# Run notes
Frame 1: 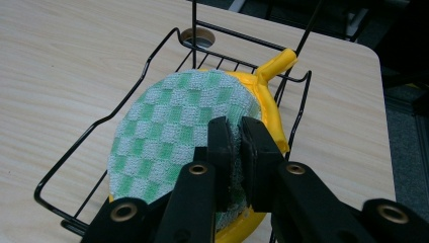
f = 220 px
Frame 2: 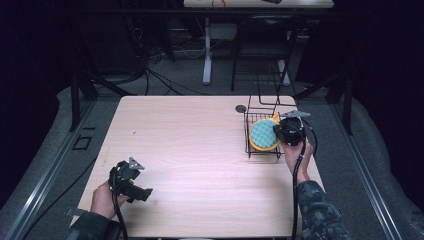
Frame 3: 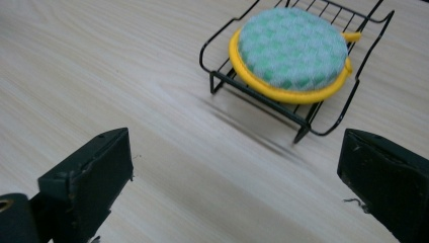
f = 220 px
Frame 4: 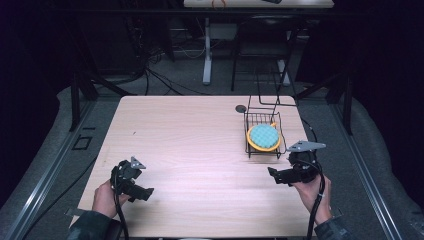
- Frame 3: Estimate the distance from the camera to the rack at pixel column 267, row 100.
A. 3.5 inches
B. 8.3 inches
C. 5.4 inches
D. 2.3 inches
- B
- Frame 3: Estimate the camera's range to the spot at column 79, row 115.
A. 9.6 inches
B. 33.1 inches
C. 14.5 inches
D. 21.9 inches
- A
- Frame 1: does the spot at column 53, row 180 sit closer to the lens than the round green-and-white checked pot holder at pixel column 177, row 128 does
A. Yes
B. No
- B
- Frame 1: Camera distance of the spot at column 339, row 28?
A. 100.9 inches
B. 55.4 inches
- B
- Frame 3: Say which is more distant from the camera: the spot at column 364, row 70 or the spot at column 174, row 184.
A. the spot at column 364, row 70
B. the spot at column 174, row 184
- A
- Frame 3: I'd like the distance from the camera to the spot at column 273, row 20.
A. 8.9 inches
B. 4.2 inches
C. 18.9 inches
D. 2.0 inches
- A
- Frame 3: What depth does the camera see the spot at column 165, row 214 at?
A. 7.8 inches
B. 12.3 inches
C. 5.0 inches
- A
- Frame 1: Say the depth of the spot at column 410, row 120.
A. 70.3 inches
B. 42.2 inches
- B
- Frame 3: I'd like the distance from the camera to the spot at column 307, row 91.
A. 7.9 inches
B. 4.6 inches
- A
